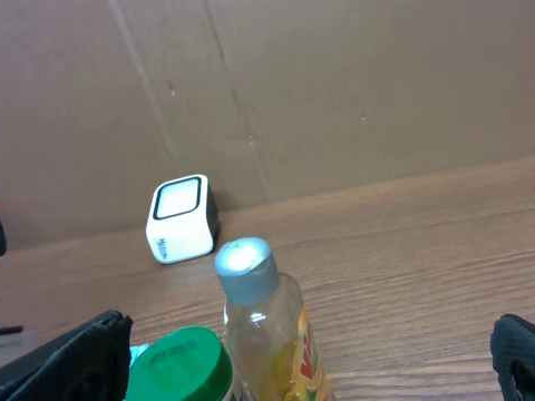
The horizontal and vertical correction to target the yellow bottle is 27 mm left and 76 mm down.
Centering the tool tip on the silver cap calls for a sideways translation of 38 mm left.
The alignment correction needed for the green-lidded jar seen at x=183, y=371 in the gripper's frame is 89 mm left and 127 mm down.
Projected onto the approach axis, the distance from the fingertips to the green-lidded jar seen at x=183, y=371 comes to 93 mm.
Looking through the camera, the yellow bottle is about 193 mm away.
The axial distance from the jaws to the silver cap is 80 mm.
